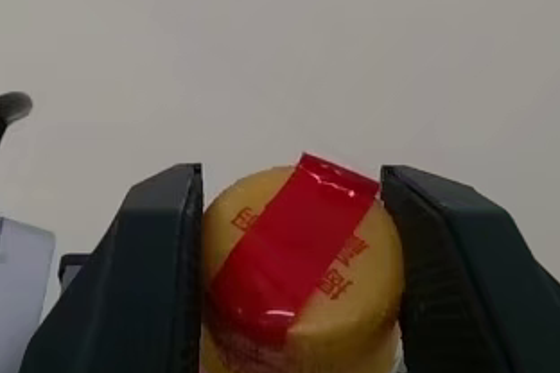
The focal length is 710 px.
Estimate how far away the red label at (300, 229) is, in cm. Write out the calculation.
Physical size ≈ 2.5 cm
Endpoints: (223, 322), (350, 171)
Size in pixels = sqrt((350 - 223)^2 + (322 - 171)^2) = 197 px
Distance = focal length * physical size / size in pixels = 710 * 2.5 / 197 = 9.0 cm
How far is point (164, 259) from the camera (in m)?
0.071
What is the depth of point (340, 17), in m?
0.452
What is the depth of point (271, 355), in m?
0.080
